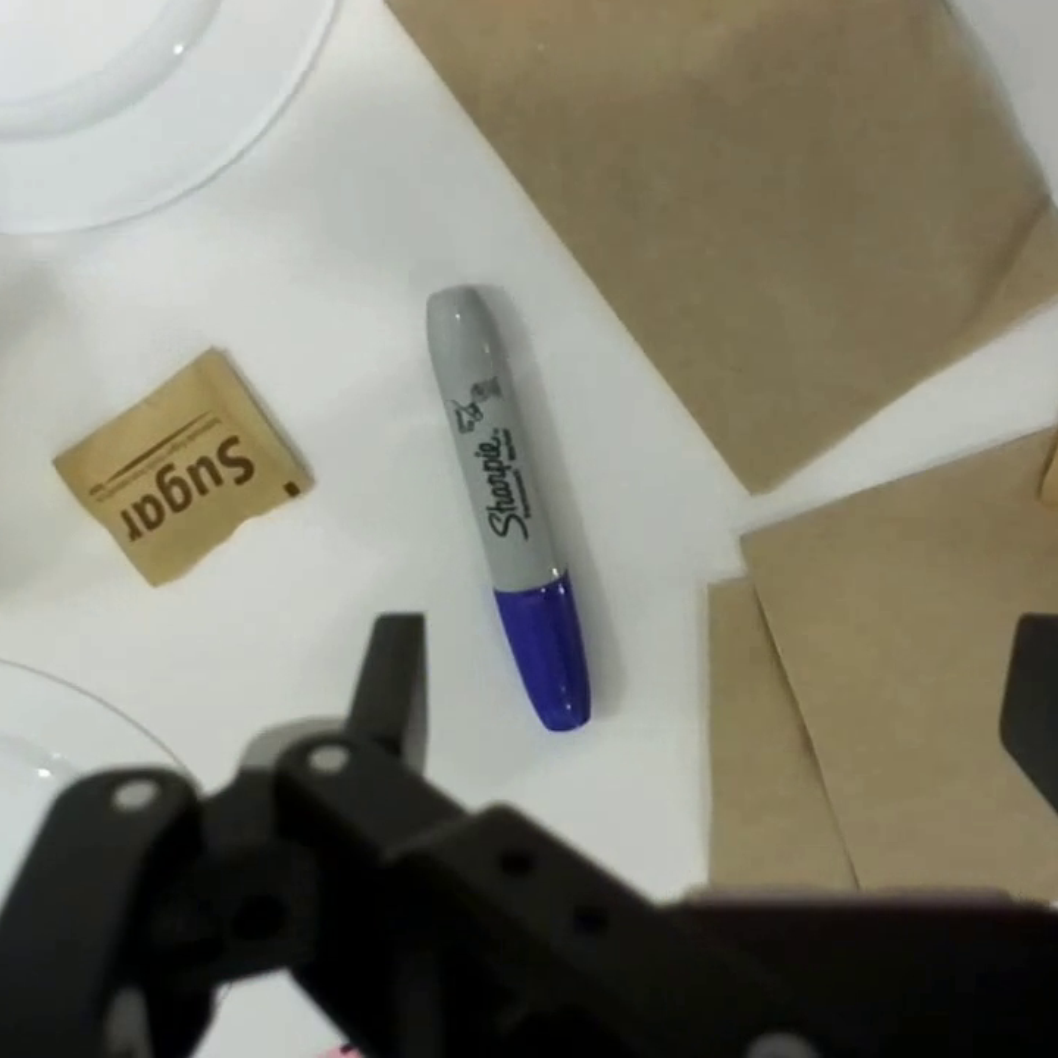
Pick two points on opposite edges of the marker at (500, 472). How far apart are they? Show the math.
Real span: about 13.8 cm
Opposite edges: (452, 288), (569, 730)
Span in the image = sqrt((569 - 452)^2 + (730 - 288)^2) = 457 px
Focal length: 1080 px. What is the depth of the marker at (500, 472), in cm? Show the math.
Depth = focal length * real span / span in the image = 1080 * 13.8 / 457 = 32.6 cm
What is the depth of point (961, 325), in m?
0.292
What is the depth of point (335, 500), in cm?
31.8
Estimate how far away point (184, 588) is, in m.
0.331
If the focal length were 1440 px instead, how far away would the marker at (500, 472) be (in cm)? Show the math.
Depth = focal length * real span / span in the image = 1440 * 13.8 / 457 = 43.5 cm
